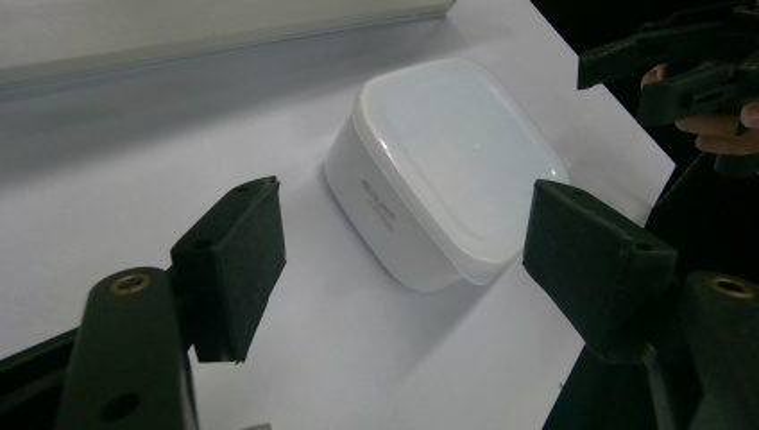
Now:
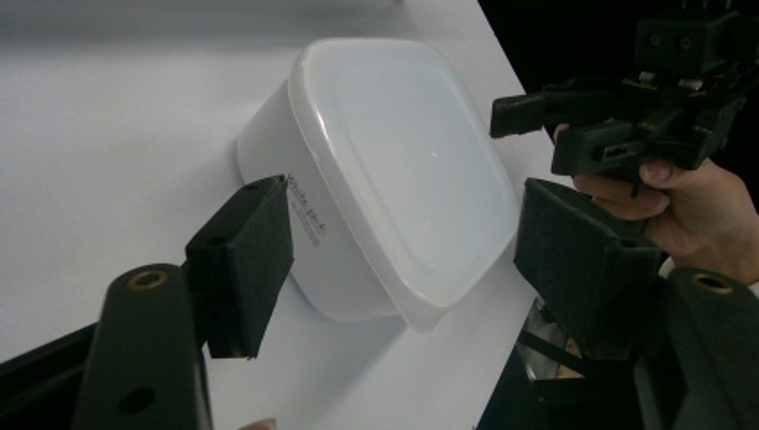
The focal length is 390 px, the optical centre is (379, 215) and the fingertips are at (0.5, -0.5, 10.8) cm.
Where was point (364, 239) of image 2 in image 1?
[424, 219]
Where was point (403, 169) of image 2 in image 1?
[451, 163]
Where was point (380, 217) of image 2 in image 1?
[435, 201]
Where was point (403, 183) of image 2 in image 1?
[453, 174]
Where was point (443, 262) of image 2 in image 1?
[496, 231]
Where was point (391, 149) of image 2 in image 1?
[439, 149]
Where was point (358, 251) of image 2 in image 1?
[423, 230]
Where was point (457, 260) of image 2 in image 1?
[510, 229]
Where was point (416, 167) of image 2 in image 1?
[463, 160]
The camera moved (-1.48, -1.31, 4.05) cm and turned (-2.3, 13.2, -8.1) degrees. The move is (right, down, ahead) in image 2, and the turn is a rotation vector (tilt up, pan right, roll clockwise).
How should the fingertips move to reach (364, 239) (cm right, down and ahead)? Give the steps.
Match in image 1: (424, 219)
Lens distortion: small
Without the rotation = (424, 219) rotated by (2.3, -13.2, 8.1) degrees = (334, 203)
Disparity in y = 203 - 239 = -36 px
Pixels from centre = 203 - 215 = -12 px
Depth = (focal length * move down - pixels from centre * move ahead) / disparity = (390 * (-1.31) - (-12) * 4.05) / (-36) = (-510.9 - (-48.6)) / (-36) = -462.3 / (-36) = 12.8 cm
Right of the camera = (x - centre x) * depth / focal length = (364 - 379) * 12.8 / 390 = -0.5 cm
Down from the camera = (y - centre y) * depth / focal length = (239 - 215) * 12.8 / 390 = 0.8 cm
From the fingertips = (right, down, depth) - fingertips = (-0.5, 0.8, 12.8) - (0.5, -0.5, 10.8) = (-1.0, 1.3, 2.0) cm
Between the fingers? no
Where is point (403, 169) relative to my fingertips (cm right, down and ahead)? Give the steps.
Match in image 1: (451, 163)
Lens distortion: small
Without the rotation = (451, 163) rotated by (2.3, -13.2, 8.1) degrees = (368, 152)
Disparity in x = 368 - 403 = -35 px
Pixels from centre = 368 - 379 = -11 px
Depth = (focal length * move right - pixels from centre * move ahead) / disparity = (390 * (-1.48) - (-11) * 4.05) / (-35) = (-577.2 - (-44.55)) / (-35) = -532.65 / (-35) = 15.2 cm
Right of the camera = (x - centre x) * depth / focal length = (403 - 379) * 15.2 / 390 = 0.9 cm
Down from the camera = (y - centre y) * depth / focal length = (169 - 215) * 15.2 / 390 = -1.8 cm
From the fingertips = (right, down, depth) - fingertips = (0.9, -1.8, 15.2) - (0.5, -0.5, 10.8) = (0.4, -1.3, 4.4) cm
Between the fingers? no
